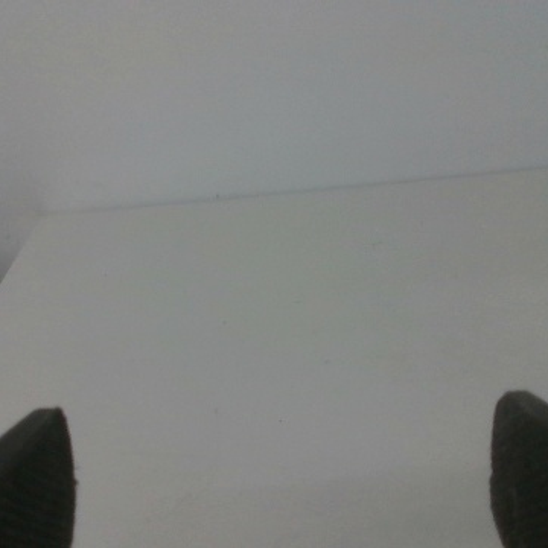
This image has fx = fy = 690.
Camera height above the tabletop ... 24.8 cm
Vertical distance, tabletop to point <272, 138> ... 5.6 cm
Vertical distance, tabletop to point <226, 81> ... 11.0 cm
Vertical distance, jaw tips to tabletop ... 16.3 cm
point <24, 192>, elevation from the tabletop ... 2.8 cm
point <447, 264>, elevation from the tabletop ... 0.0 cm
